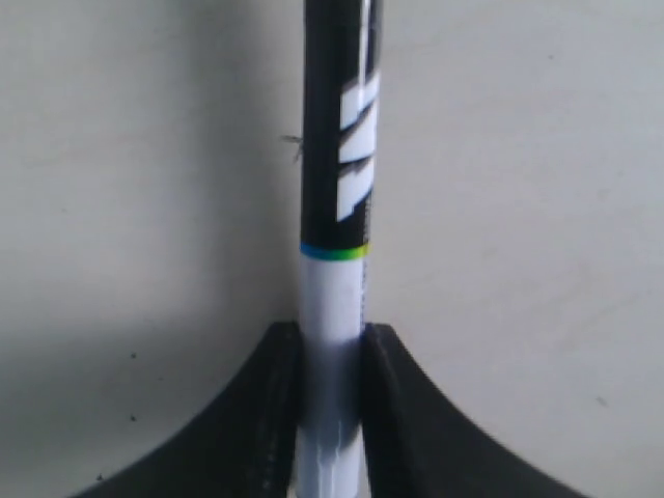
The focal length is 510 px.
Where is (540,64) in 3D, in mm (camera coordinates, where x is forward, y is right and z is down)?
(117, 48, -37)

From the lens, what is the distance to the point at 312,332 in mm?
102

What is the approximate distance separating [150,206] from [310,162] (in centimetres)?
4.6

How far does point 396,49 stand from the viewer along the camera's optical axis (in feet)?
0.374

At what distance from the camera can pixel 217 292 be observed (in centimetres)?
12.3

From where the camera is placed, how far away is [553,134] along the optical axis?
120 mm

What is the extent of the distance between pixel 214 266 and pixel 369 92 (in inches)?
2.26

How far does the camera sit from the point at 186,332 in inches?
4.91

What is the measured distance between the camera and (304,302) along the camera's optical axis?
0.103 meters

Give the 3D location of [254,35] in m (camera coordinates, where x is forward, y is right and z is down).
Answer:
(0.112, -0.016, -0.041)

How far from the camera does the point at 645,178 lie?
0.124 m

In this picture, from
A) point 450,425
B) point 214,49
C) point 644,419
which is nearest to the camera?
point 450,425

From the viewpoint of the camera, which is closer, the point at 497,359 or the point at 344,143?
the point at 344,143

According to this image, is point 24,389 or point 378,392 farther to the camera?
point 24,389

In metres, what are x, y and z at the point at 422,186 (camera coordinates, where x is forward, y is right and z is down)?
(0.121, 0.022, -0.009)

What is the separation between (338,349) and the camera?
0.102 metres

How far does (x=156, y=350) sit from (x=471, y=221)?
0.271 feet

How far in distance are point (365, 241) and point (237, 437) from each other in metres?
0.043

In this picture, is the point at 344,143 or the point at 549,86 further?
the point at 549,86

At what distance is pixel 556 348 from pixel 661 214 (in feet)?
0.136

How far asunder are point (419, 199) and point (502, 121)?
2.6 cm

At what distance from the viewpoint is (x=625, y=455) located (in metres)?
0.140

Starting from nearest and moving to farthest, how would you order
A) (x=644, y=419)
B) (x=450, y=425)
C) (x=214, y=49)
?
(x=450, y=425), (x=214, y=49), (x=644, y=419)
